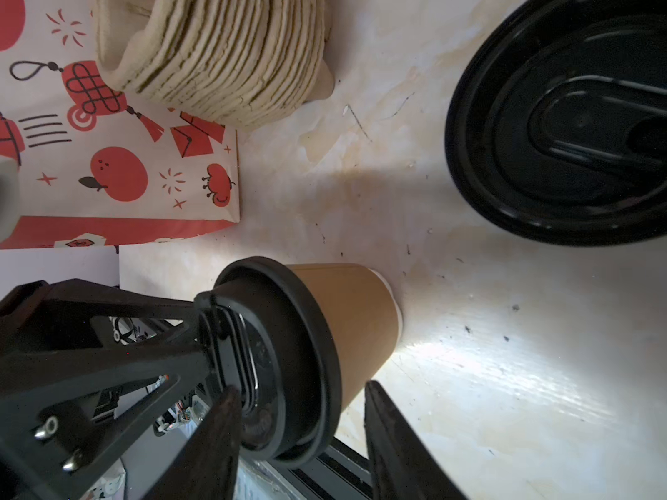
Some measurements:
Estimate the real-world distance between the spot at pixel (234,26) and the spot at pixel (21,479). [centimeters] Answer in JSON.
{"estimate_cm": 20.0}
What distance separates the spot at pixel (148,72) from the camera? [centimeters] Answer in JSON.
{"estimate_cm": 12.4}
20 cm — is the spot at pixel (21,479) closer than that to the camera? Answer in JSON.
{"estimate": true}
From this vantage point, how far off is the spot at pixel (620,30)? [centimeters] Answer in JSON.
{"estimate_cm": 11.3}
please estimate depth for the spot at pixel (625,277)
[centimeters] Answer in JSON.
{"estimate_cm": 13.1}
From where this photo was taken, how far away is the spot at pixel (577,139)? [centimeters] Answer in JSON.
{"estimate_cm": 12.1}
